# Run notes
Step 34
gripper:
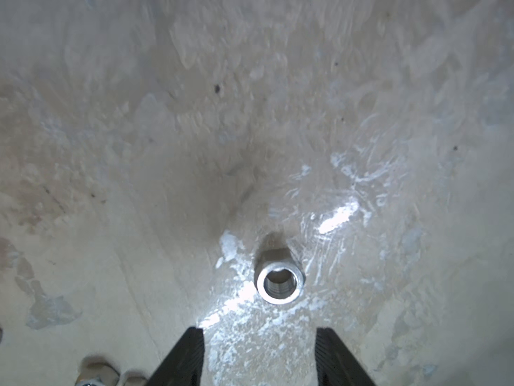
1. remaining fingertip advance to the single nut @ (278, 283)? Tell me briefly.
About 3.8 centimetres.
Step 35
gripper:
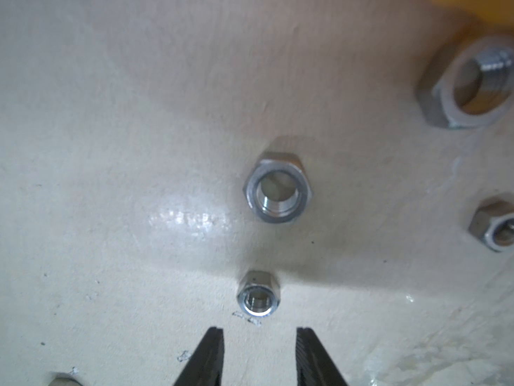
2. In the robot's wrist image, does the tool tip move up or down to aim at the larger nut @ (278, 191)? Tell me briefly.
Up from the camera's view.
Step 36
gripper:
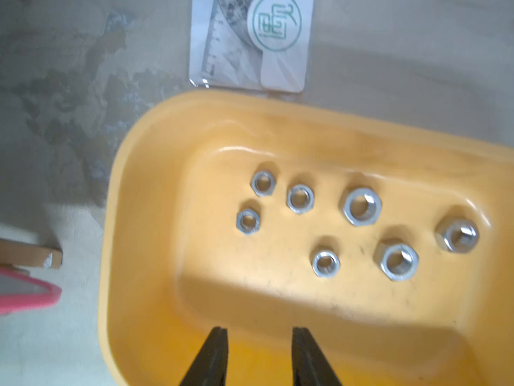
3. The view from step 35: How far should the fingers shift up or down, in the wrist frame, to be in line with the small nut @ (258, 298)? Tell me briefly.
Should be 0.1 centimetres up.
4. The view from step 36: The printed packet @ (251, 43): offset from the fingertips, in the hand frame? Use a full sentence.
0.7 centimetres left, 10.9 centimetres up and 12.4 centimetres forward to get there.
